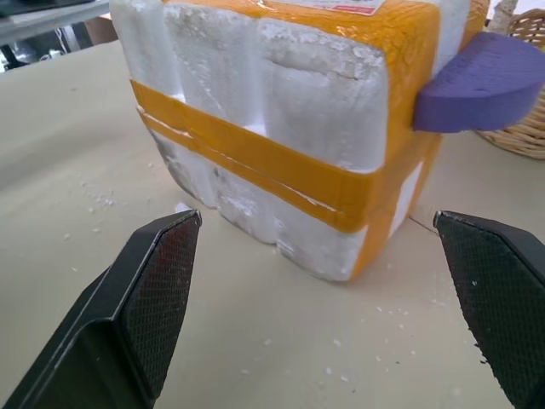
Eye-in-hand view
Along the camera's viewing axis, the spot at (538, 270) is 6.4 centimeters out.
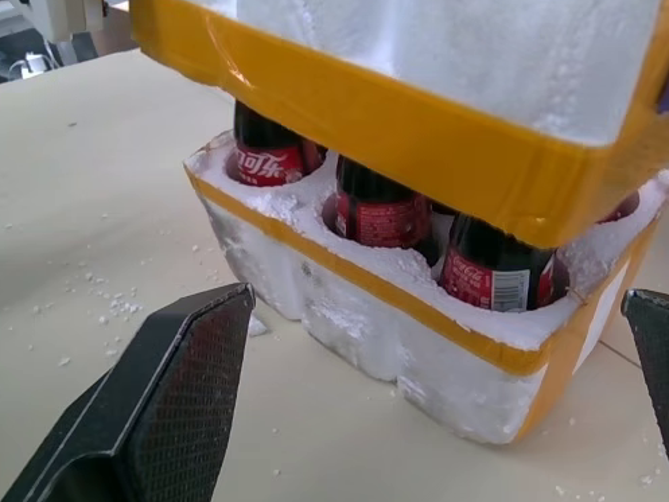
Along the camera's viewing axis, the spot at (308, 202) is 29.3 centimeters out.
